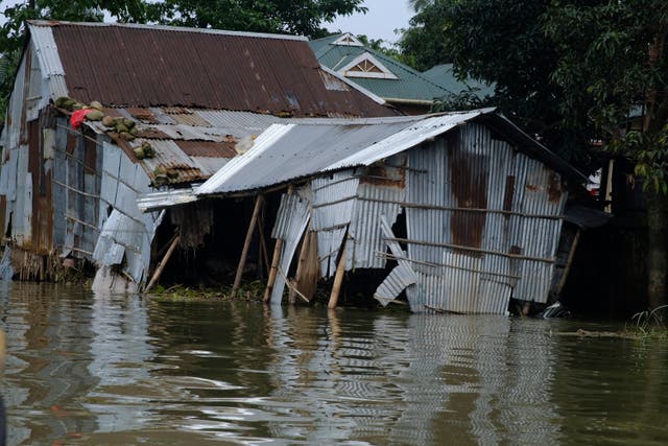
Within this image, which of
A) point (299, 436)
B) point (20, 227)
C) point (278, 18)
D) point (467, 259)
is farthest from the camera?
point (278, 18)

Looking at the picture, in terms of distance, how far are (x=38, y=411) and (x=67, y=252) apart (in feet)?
61.5

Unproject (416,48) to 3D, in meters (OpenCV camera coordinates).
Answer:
(3.63, -7.62, 49.59)

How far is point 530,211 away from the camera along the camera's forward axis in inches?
773

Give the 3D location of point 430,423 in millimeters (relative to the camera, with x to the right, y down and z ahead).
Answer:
(619, 1285, 7277)

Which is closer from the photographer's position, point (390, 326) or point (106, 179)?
point (390, 326)

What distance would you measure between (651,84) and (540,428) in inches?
417

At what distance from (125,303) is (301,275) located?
298 cm

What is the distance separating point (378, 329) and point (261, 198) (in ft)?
18.9

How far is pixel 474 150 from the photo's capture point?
19.2 metres

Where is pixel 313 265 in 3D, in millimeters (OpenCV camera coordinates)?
(-339, 713, 18922)

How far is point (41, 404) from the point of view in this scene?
745 cm

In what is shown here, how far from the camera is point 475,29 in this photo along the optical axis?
2216 cm

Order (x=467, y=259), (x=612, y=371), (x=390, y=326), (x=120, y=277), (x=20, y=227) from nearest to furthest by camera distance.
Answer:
(x=612, y=371)
(x=390, y=326)
(x=467, y=259)
(x=120, y=277)
(x=20, y=227)

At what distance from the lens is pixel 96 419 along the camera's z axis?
6.99 metres

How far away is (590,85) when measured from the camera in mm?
18078

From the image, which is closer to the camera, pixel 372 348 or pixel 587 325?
pixel 372 348

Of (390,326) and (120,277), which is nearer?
(390,326)

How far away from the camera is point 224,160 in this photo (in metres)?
23.1

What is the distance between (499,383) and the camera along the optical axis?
930 centimetres

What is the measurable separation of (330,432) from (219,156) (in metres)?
16.8

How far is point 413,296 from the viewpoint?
1848 cm

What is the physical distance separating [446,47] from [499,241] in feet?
19.3
